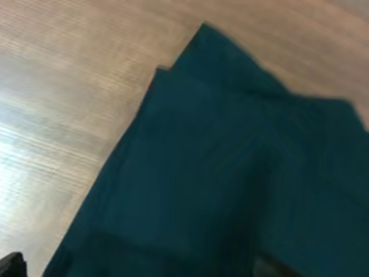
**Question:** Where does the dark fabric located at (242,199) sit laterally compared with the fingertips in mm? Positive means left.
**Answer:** -82

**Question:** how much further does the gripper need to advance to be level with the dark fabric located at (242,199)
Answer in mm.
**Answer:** 133

